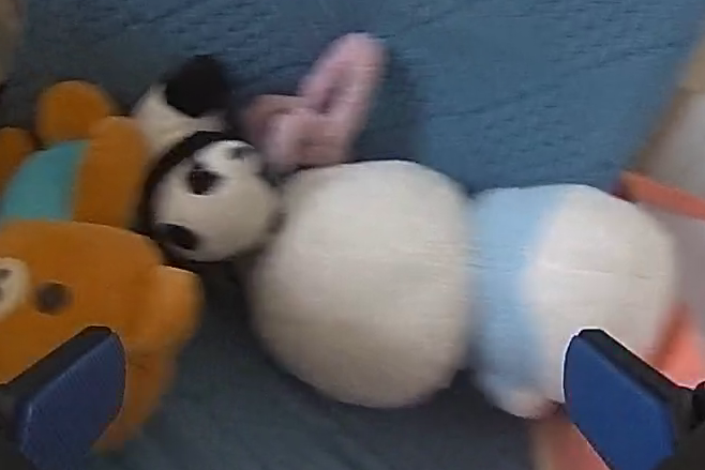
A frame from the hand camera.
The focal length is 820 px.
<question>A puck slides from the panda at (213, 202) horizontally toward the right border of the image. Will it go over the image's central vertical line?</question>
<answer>yes</answer>
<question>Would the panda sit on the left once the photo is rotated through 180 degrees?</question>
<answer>no</answer>
